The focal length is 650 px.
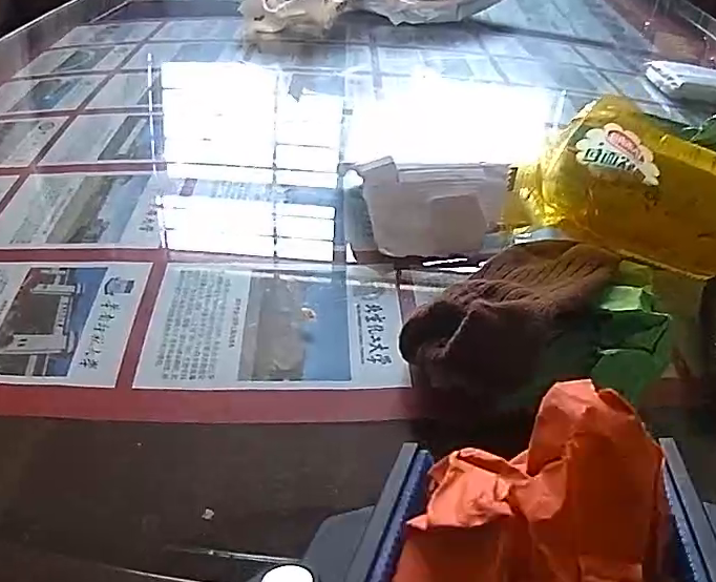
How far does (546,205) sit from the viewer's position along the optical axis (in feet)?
0.90

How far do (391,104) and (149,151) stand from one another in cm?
16.6

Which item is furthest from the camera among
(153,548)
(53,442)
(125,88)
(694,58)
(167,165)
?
(694,58)

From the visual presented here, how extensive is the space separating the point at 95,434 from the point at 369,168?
162 millimetres

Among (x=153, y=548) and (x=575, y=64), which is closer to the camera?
(x=153, y=548)

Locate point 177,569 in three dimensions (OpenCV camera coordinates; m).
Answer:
(-0.052, 0.073, 0.159)

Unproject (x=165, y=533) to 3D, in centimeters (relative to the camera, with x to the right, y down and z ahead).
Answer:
(-5.7, 6.6, 16.8)

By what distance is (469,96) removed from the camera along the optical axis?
450 mm

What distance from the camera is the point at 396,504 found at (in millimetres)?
95

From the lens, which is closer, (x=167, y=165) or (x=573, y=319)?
(x=573, y=319)

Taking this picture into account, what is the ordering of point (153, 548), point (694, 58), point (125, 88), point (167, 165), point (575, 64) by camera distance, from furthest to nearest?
point (694, 58)
point (575, 64)
point (125, 88)
point (167, 165)
point (153, 548)

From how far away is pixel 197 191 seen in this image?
0.32 meters

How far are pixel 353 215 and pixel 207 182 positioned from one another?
0.08 metres

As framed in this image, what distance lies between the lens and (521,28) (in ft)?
2.12

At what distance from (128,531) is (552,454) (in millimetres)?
129

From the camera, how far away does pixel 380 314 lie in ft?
0.81

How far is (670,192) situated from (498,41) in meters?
0.39

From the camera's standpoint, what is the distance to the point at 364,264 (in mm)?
274

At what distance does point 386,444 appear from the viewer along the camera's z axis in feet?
0.65

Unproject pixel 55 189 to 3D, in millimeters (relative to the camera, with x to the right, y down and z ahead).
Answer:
(-165, -52, 316)

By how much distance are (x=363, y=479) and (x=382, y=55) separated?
16.43 inches

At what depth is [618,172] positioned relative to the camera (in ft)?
0.85
